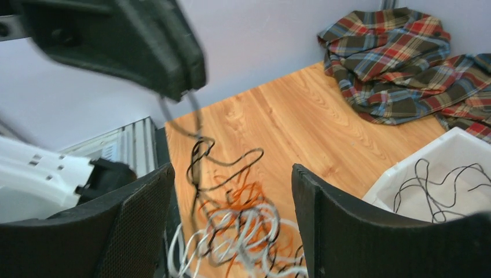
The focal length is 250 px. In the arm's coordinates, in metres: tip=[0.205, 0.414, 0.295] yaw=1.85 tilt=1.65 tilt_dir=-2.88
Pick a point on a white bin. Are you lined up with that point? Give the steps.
White bin: at (457, 150)
Where the gripper would land if it went straight down: below the picture
Gap right in the picture ≈ 0.291 m
Gap up in the picture ≈ 0.155 m
Picture right, in the arm's axes = (cos(yaw), sin(yaw)) = (cos(1.85), sin(1.85)) = (-0.276, 0.961)
Picture up, in the arm's axes = (-sin(yaw), cos(yaw)) = (-0.961, -0.276)
Move = gap right * picture right + gap up * picture up = 0.291 * (-0.276, 0.961) + 0.155 * (-0.961, -0.276) = (-0.229, 0.237) m
Goal = tip + move = (0.205, 0.414) + (-0.229, 0.237) = (-0.024, 0.651) m
Distance to move = sqrt((-0.229)^2 + 0.237^2) = 0.330 m
Lined up (within 0.02 m)? 0.330 >= 0.02, so no
